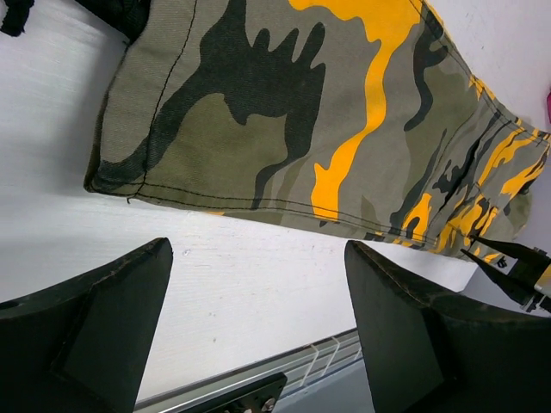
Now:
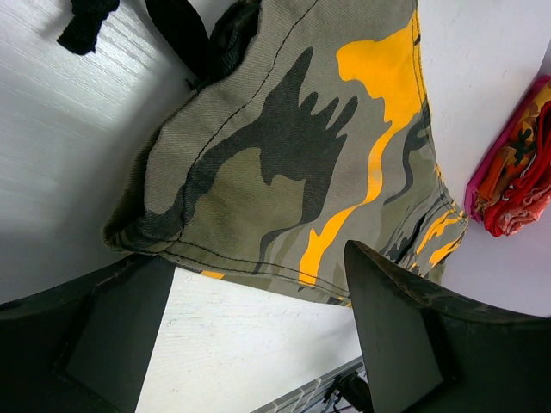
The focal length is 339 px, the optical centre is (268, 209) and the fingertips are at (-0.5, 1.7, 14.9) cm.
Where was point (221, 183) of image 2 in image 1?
[186, 130]
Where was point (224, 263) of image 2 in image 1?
[211, 202]
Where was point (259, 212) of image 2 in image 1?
[237, 151]
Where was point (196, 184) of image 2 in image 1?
[160, 135]
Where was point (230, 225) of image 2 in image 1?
[206, 167]
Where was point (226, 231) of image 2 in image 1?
[204, 172]
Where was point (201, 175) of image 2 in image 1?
[164, 126]
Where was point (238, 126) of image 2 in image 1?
[184, 76]
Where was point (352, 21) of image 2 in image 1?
out of view
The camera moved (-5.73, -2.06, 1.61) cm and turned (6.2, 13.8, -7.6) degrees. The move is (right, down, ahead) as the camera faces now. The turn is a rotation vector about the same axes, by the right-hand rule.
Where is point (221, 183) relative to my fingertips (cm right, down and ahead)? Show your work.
In image 1: (186, 130)
Lens distortion: small
Corrected for the turn = (186, 130) rotated by (-6.2, -13.8, 7.6) degrees = (105, 146)
Parallax in x = 105 − 221 = -116 px
Pixels from centre = 105 − 268 = -163 px
Depth = (focal length × move right − pixels from centre × move ahead) / parallax = (339 × (-5.73) − (-163) × 1.61) / (-116) = (-1942.47 − (-262.43)) / (-116) = -1680.04 / (-116) = 14.5 cm
Right of the camera = (x − centre x) × depth / focal length = (221 − 268) × 14.5 / 339 = -2.0 cm
Down from the camera = (y − centre y) × depth / focal length = (183 − 209) × 14.5 / 339 = -1.1 cm
From the fingertips = (right, down, depth) − fingertips = (-2.0, -1.1, 14.5) − (-0.5, 1.7, 14.9) = (-1.5, -2.8, -0.4) cm
Would the fingertips close on that exact spot? no
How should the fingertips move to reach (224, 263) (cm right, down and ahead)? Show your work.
In image 1: (211, 202)
Lens distortion: small
Corrected for the turn = (211, 202) rotated by (-6.2, -13.8, 7.6) degrees = (121, 226)
Parallax in x = 121 − 224 = -103 px
Pixels from centre = 121 − 268 = -147 px
Depth = (focal length × move right − pixels from centre × move ahead) / parallax = (339 × (-5.73) − (-147) × 1.61) / (-103) = (-1942.47 − (-236.67)) / (-103) = -1705.8 / (-103) = 16.6 cm
Right of the camera = (x − centre x) × depth / focal length = (224 − 268) × 16.6 / 339 = -2.2 cm
Down from the camera = (y − centre y) × depth / focal length = (263 − 209) × 16.6 / 339 = 2.6 cm
From the fingertips = (right, down, depth) − fingertips = (-2.2, 2.6, 16.6) − (-0.5, 1.7, 14.9) = (-1.7, 0.9, 1.7) cm
Would the fingertips close on that exact spot? maybe
